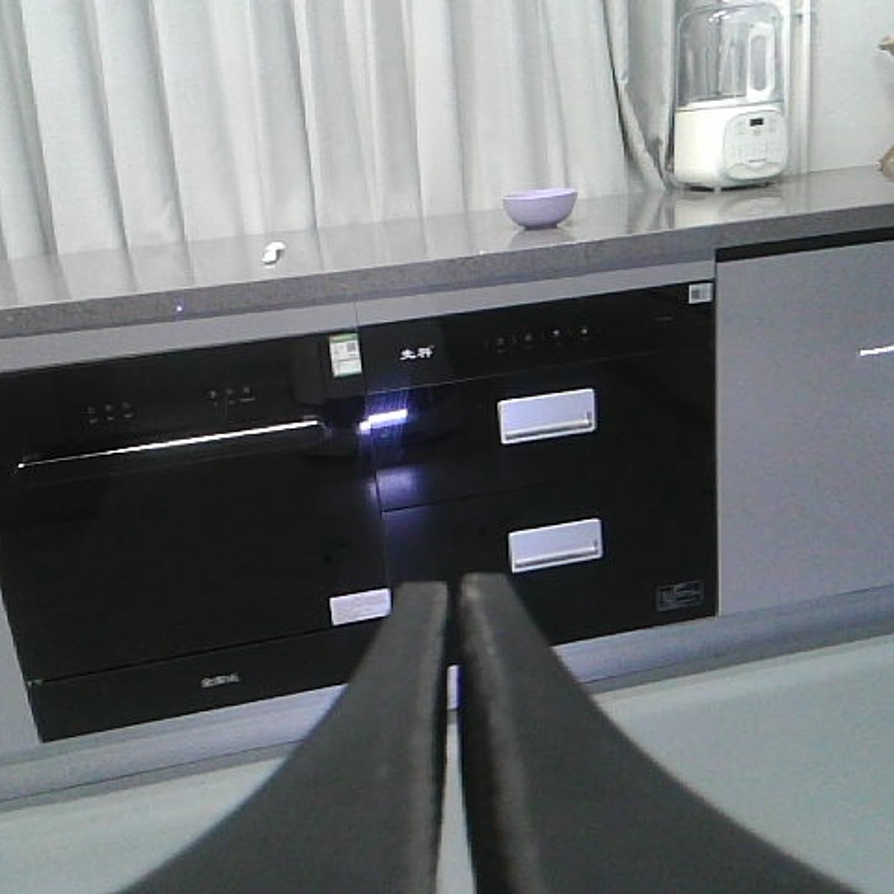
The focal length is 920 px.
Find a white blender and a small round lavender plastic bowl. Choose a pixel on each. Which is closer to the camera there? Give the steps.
White blender: at (731, 120), depth ≈ 184.4 cm
Small round lavender plastic bowl: at (539, 209), depth ≈ 157.1 cm
Depths: 157.1 < 184.4
Closer: small round lavender plastic bowl
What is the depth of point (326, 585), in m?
1.520
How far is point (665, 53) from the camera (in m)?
1.992
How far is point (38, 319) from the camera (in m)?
1.309
